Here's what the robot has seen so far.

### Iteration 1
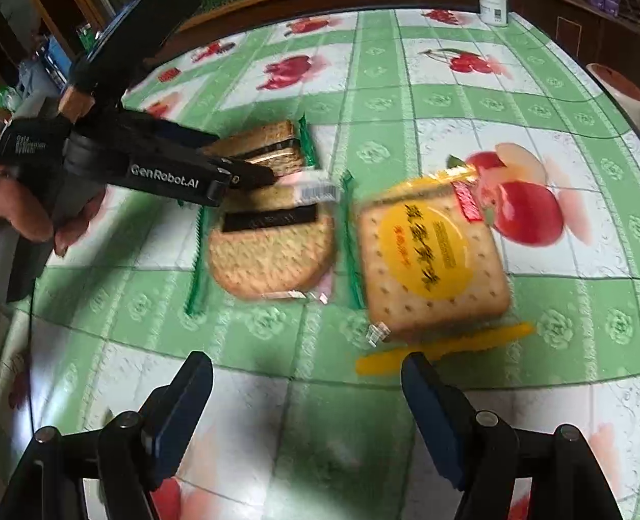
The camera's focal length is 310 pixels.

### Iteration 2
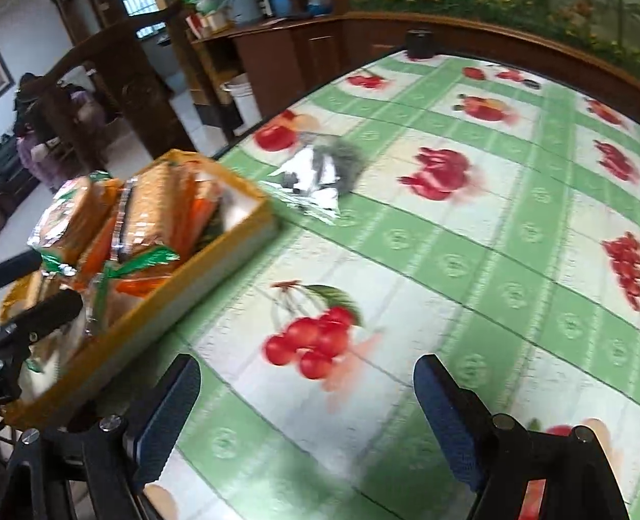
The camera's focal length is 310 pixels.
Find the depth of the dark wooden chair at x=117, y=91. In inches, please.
19.8
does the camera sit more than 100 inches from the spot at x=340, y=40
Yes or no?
no
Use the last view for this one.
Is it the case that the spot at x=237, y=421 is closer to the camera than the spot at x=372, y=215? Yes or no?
yes
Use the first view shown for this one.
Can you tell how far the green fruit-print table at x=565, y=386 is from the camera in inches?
4.2
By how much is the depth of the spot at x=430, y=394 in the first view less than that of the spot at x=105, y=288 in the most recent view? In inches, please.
4.7
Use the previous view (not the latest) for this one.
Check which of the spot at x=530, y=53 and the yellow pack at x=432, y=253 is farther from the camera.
spot at x=530, y=53
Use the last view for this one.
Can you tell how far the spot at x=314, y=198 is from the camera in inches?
10.6
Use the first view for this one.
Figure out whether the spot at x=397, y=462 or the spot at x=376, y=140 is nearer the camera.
spot at x=397, y=462
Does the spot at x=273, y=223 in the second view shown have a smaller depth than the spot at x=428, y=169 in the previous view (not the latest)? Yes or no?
no
